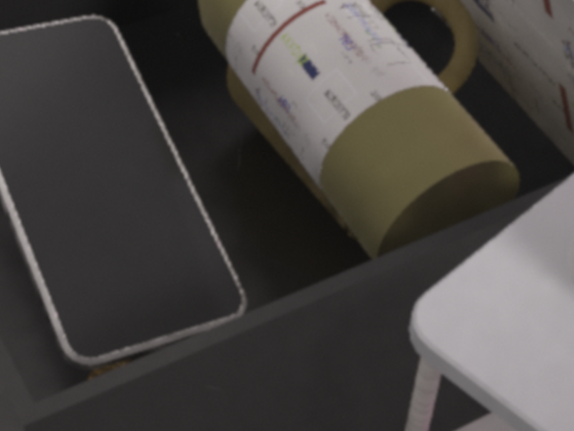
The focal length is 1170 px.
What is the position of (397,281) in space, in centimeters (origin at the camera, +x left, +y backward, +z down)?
(-3.4, -37.2, 2.0)

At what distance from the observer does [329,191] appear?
43.4 cm

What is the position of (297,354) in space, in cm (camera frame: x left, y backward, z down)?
(-0.3, -36.9, 4.3)

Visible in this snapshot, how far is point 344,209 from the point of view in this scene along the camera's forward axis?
42.8 centimetres

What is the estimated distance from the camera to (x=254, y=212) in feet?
1.776

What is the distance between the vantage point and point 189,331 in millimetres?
456

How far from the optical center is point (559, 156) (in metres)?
0.579

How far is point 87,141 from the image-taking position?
19.20 inches

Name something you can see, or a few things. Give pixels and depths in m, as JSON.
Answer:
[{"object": "phone", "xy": [94, 191], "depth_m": 0.476}]

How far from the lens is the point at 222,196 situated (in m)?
0.548

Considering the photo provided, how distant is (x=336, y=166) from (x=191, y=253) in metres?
0.082

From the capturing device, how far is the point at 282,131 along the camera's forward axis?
45.4 cm
